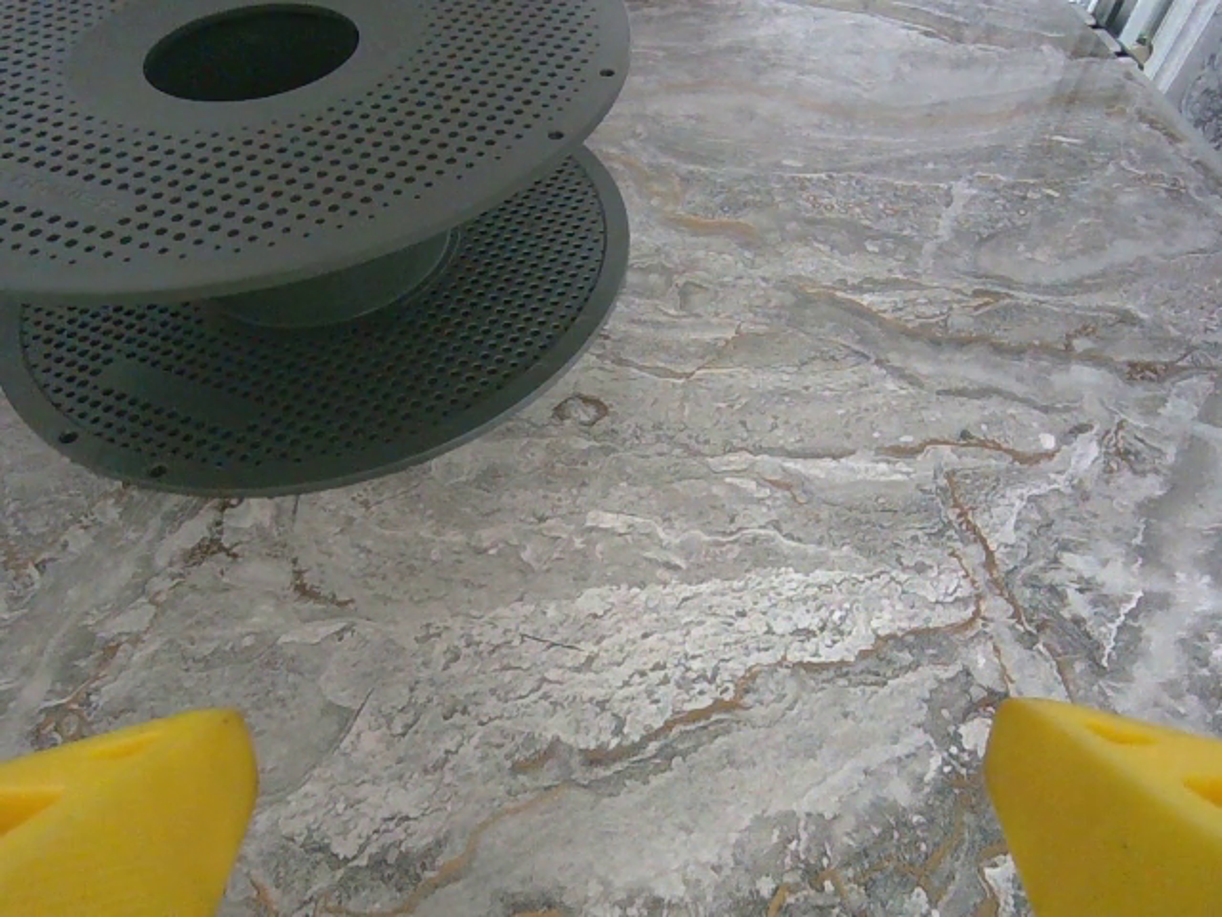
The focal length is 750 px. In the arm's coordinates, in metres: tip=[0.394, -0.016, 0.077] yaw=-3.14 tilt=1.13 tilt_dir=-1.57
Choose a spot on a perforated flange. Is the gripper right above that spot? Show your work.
Perforated flange: pixel (188, 400)
Spot straight below the gripper: (624, 850)
Error right in the picture ≈ -0.117 m
Error up in the picture ≈ 0.110 m
Picture right, in the arm's axes = (cos(yaw), sin(yaw)) = (cos(-3.14), sin(-3.14)) = (-1.000, -0.002)
Picture up, in the arm's axes = (-sin(yaw), cos(yaw)) = (0.002, -1.000)
Move = error right · picture right + error up · picture up = -0.117 · (-1.000, -0.002) + 0.110 · (0.002, -1.000) = (0.117, -0.110) m
New position = tip + move = (0.394, -0.016) + (0.117, -0.110) = (0.511, -0.126) m
Distance to move = √(0.117² + (-0.110)²) = 0.161 m
Lined up (within 0.02 m)? 0.161 ≥ 0.02, so no
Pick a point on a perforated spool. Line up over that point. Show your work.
Perforated spool: pixel (142, 195)
Spot straight below the gripper: (624, 850)
Error right in the picture ≈ -0.097 m
Error up in the picture ≈ 0.107 m
Picture right, in the arm's axes = (cos(yaw), sin(yaw)) = (cos(-3.14), sin(-3.14)) = (-1.000, -0.002)
Picture up, in the arm's axes = (-sin(yaw), cos(yaw)) = (0.002, -1.000)
Move = error right · picture right + error up · picture up = -0.097 · (-1.000, -0.002) + 0.107 · (0.002, -1.000) = (0.097, -0.107) m
New position = tip + move = (0.394, -0.016) + (0.097, -0.107) = (0.491, -0.123) m
Distance to move = √(0.097² + (-0.107)²) = 0.144 m
Lined up already (within 0.02 m)? 0.144 ≥ 0.02, so no
